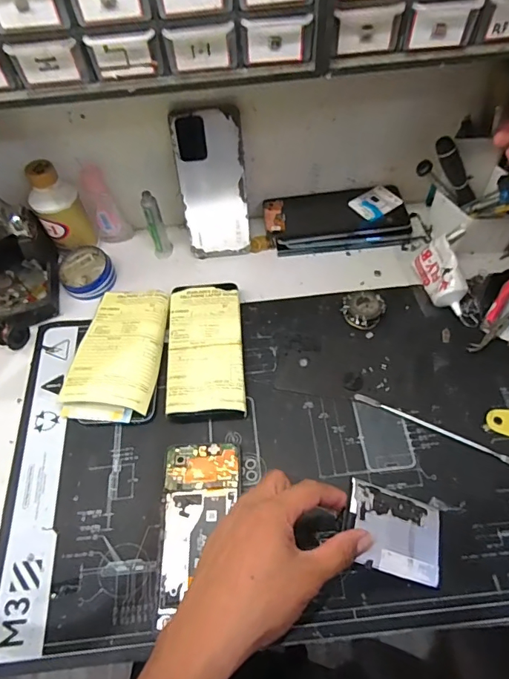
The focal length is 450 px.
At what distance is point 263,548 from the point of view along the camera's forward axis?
0.971ft

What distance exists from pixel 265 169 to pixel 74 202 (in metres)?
0.224

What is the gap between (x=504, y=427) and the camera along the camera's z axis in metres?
0.427

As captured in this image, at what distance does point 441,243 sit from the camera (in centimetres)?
49.3

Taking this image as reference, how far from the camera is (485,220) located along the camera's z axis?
0.513 meters

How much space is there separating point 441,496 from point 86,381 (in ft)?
1.159

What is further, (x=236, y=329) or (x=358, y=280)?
(x=358, y=280)

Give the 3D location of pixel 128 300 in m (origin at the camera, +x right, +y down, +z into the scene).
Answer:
(-0.143, -0.043, 0.519)

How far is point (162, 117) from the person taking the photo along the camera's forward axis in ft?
1.601

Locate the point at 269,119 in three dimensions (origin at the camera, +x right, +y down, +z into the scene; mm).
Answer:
(17, -236, 496)

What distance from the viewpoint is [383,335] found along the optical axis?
49.3 centimetres

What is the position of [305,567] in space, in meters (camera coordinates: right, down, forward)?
(0.034, 0.153, 0.298)

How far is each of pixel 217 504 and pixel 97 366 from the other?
18.5 cm

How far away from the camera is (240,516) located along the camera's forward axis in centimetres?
32.5

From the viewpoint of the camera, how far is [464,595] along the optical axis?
355 mm

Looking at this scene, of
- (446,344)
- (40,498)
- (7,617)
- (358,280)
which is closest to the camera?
(7,617)

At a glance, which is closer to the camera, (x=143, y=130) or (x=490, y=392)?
(x=490, y=392)

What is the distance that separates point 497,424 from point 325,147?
35.3cm

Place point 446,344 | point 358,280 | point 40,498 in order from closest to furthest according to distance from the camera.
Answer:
point 40,498 → point 446,344 → point 358,280

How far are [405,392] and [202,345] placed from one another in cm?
21.3

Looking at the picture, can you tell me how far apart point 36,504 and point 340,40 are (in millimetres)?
455

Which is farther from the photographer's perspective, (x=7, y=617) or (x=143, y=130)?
(x=143, y=130)

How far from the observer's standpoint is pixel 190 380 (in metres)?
0.454
